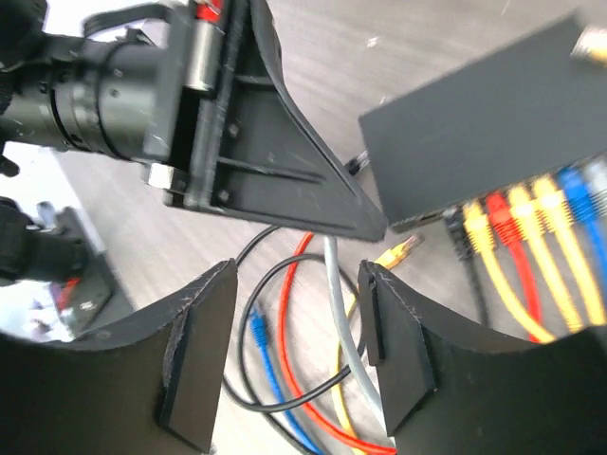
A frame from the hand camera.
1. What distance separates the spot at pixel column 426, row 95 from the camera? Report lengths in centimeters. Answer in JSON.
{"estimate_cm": 28.0}
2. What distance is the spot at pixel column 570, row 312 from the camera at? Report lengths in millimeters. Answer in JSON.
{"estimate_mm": 215}
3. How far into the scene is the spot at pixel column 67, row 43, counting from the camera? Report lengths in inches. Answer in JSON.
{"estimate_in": 6.7}
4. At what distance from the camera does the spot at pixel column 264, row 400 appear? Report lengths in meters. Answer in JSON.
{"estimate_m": 0.304}
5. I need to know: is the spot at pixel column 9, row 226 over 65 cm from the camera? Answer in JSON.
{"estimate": false}
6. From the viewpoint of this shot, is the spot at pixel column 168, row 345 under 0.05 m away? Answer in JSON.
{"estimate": false}
